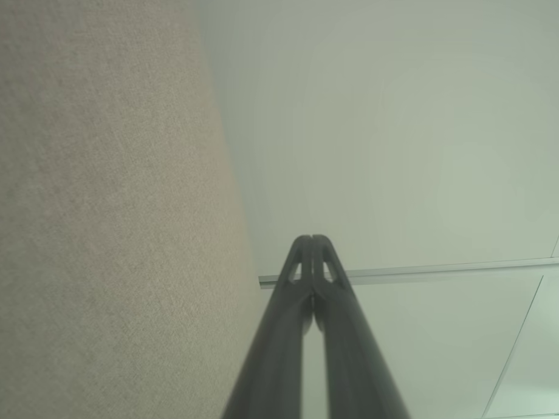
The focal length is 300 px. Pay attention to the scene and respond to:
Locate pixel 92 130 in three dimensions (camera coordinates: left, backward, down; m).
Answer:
(0.113, -0.195, -0.048)

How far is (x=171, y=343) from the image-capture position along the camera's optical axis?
0.838 ft

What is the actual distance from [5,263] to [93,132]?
90 mm

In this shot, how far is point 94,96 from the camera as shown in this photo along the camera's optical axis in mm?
197

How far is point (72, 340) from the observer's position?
17.1cm

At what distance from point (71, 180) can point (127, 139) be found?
0.058m

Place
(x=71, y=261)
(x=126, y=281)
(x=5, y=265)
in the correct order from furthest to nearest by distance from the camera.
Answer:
(x=126, y=281) → (x=71, y=261) → (x=5, y=265)

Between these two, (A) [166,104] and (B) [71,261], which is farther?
(A) [166,104]

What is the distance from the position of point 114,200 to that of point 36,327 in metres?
0.085

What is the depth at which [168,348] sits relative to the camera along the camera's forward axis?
25.2cm

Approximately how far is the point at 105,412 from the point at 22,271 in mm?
105

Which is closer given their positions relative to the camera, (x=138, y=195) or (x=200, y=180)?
(x=138, y=195)

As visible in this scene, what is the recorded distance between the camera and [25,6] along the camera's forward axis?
0.156 metres

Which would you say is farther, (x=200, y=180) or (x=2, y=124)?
(x=200, y=180)

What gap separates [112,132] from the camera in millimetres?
211

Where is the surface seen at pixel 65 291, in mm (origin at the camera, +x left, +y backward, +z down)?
(115, -169, 44)

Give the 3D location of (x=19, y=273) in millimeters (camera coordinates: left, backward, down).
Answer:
(121, -148, 30)

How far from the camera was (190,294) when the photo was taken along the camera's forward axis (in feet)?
0.961

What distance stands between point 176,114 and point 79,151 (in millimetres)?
131

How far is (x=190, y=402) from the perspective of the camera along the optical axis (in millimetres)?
277

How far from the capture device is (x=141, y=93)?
0.246m

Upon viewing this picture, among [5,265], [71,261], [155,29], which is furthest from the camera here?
[155,29]

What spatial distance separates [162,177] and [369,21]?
439 mm
